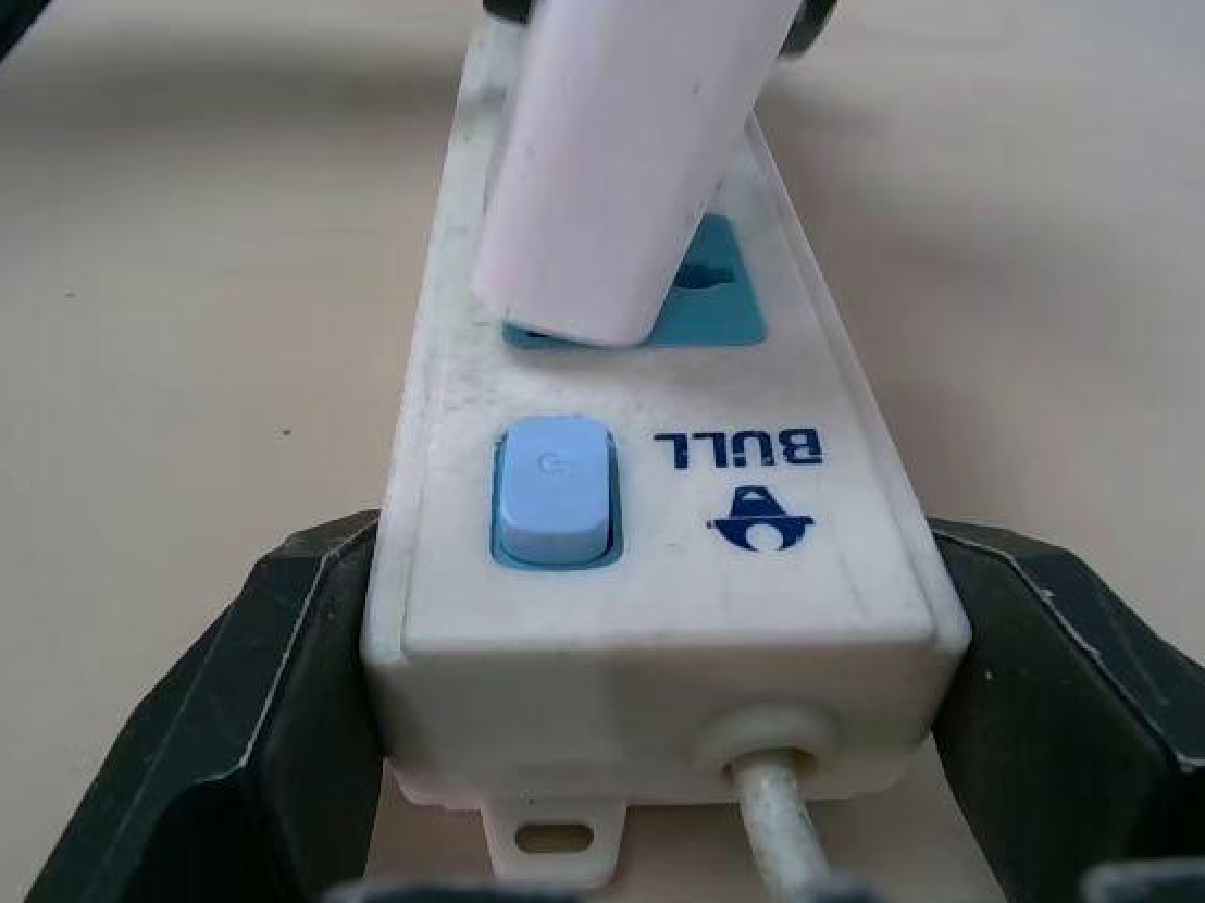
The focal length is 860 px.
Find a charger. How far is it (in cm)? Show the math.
Position in the image: (631, 133)
Edge pixels: (522, 69), (731, 161)
Size in the image = sqrt((731 - 522)^2 + (161 - 69)^2) = 228 px
Physical size: about 2.3 cm
Depth = focal length * physical size / size in the image = 860 * 2.3 / 228 = 8.7 cm
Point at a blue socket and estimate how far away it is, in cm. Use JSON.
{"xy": [707, 314], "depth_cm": 10.6}
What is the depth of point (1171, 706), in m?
0.061
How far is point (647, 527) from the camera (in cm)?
8.4
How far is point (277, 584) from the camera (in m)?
0.075
